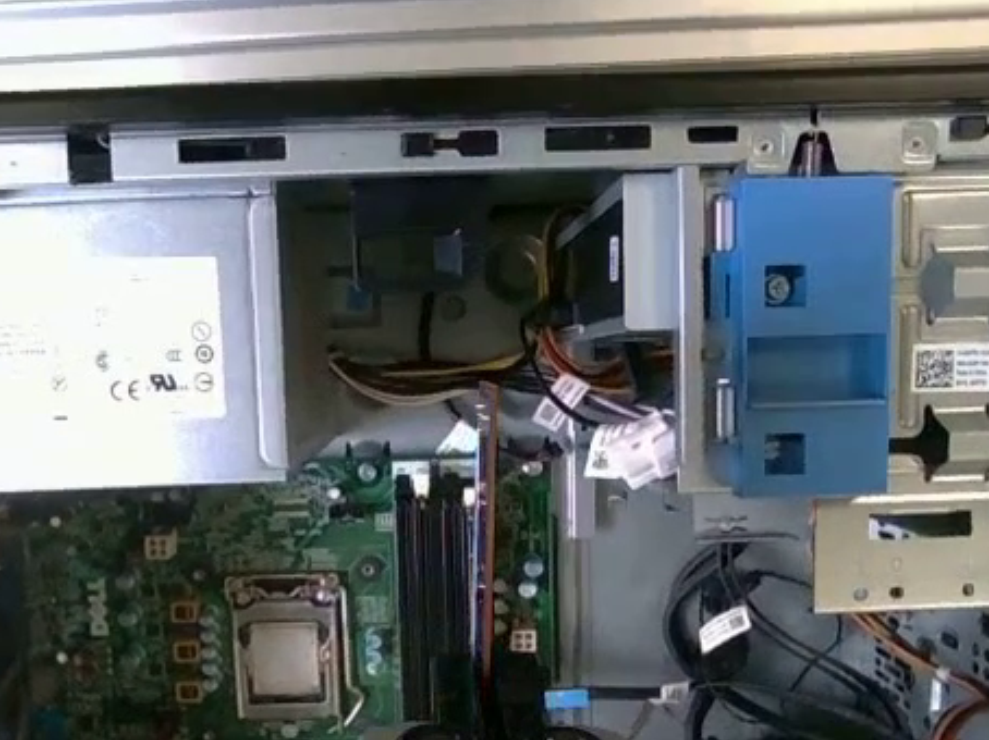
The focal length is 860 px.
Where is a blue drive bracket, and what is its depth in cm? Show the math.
Pixel: (800, 273)
Edge pixels: (795, 495), (802, 180)
Size in the image = √((802 − 795)² + (495 − 180)²) = 315 px
Actual size ≈ 8.0 cm
Depth = focal length × actual size ÷ size in the image = 860 × 8.0 ÷ 315 = 21.8 cm
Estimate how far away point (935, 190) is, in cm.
22.4
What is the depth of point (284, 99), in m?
0.21
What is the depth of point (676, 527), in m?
0.40
